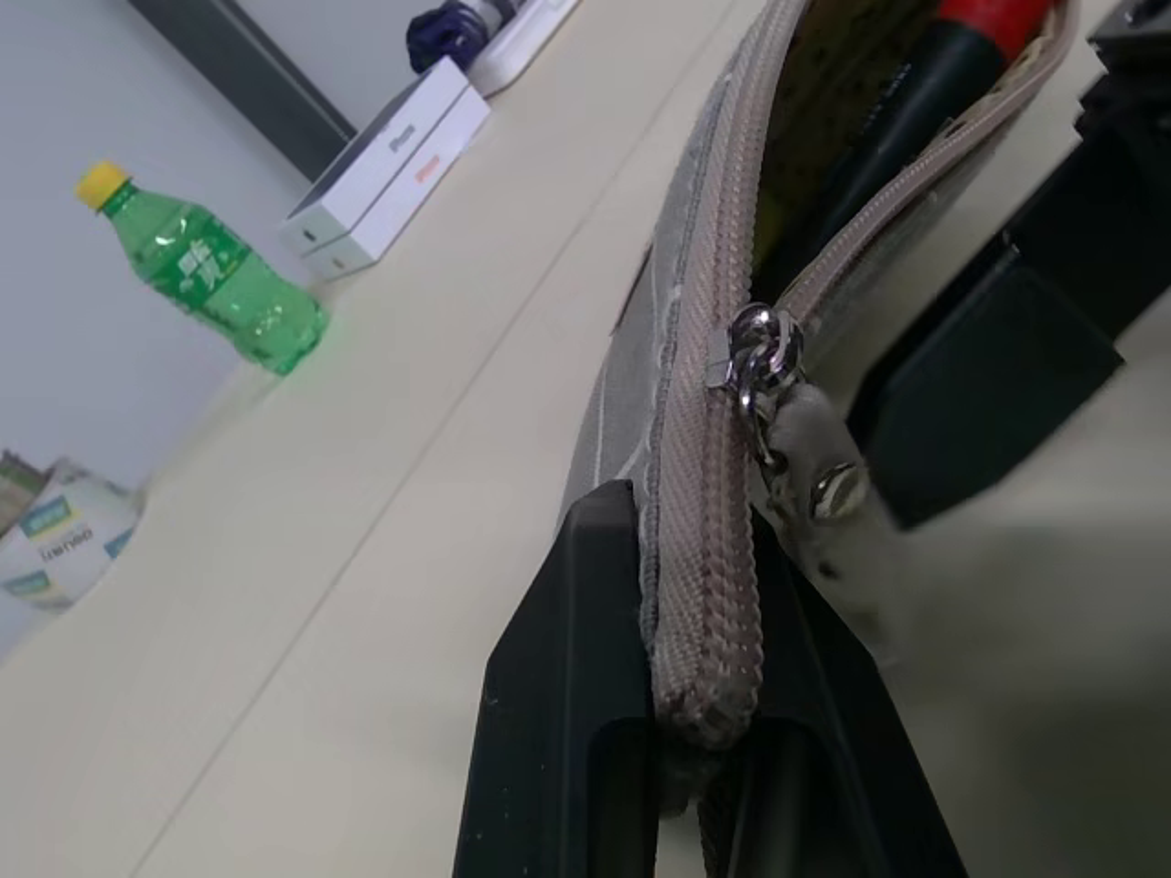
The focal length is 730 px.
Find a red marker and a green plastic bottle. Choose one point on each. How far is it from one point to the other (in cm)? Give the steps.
Red marker: at (974, 41), depth ≈ 10.4 cm
Green plastic bottle: at (180, 247), depth ≈ 43.6 cm
Difference in the image plane ≈ 30.8 cm
Depth difference = 43.6 - 10.4 = 33.2 cm
Total distance = √(difference in the image plane² + depth difference²) = √(30.8² + 33.2²) = 45.3 cm
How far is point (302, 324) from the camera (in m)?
0.483
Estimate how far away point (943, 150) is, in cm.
9.9
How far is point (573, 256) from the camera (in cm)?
31.6
